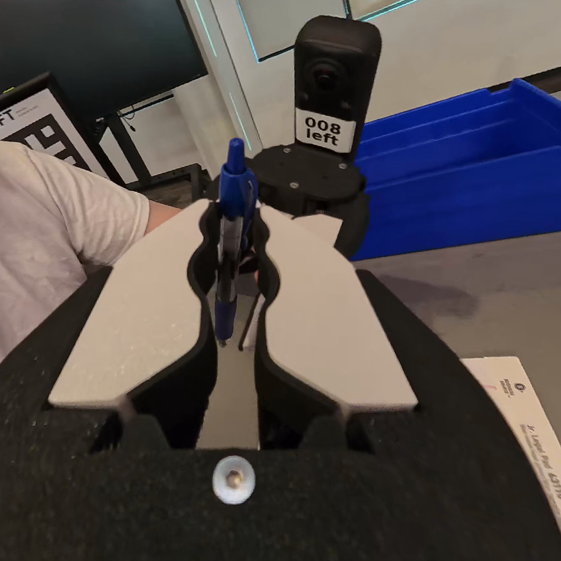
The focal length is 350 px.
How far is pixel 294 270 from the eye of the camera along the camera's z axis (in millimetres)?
95

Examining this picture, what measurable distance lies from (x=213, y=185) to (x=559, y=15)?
3.10 metres

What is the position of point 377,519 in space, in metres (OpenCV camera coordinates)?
(0.012, 0.030, 0.052)

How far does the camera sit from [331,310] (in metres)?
0.09

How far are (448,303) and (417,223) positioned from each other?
0.09 metres

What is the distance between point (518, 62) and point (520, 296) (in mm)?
2873

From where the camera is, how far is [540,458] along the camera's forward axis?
0.26m

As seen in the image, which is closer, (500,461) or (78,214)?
(500,461)

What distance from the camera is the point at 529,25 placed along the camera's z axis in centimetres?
225.3

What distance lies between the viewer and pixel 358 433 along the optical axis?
67mm

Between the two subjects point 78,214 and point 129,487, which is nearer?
point 129,487

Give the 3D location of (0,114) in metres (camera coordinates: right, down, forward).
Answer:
(-0.566, -0.336, 0.602)

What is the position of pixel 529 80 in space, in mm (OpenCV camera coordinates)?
(1674, -1394, 2475)

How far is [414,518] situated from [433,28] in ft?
9.88

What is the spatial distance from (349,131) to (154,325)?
189mm

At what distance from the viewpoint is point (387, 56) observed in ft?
7.93

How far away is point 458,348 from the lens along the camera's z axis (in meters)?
0.33

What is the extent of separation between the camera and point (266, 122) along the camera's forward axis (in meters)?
2.81

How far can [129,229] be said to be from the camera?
442mm

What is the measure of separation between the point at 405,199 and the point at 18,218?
0.43m
